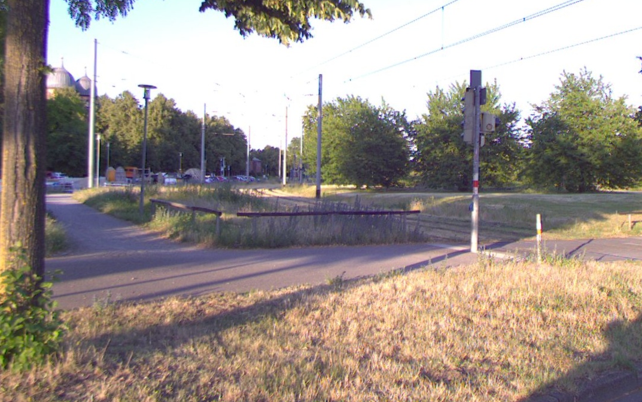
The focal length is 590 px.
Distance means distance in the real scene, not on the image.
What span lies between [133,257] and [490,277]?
594 centimetres

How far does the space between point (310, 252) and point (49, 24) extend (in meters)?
7.71

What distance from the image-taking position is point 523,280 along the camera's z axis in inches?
313

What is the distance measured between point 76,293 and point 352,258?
4.93 meters

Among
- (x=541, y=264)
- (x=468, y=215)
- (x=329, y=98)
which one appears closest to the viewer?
(x=541, y=264)

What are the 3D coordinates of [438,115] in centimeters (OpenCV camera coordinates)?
(990, -690, 4886)

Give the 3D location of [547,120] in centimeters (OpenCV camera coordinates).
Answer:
(1839, -631, 4660)

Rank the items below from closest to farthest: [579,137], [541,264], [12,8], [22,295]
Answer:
1. [12,8]
2. [22,295]
3. [541,264]
4. [579,137]

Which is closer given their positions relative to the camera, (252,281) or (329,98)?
(252,281)

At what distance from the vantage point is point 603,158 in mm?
43794

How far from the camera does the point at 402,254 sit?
11.6 metres

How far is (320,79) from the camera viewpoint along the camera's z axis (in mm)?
43403

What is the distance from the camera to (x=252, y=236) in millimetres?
12780

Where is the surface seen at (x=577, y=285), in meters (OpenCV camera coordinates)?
(3.30, 1.04, 7.40)

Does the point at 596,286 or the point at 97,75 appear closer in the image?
the point at 596,286

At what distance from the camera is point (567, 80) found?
4770cm

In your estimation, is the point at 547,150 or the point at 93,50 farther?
the point at 547,150

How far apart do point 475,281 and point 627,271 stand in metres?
3.27

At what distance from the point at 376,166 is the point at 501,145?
36.7 feet

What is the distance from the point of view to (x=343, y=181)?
54015 millimetres

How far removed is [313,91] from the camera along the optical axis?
43341 mm

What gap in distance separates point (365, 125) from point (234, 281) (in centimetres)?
4414

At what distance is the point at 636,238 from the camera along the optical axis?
52.8ft
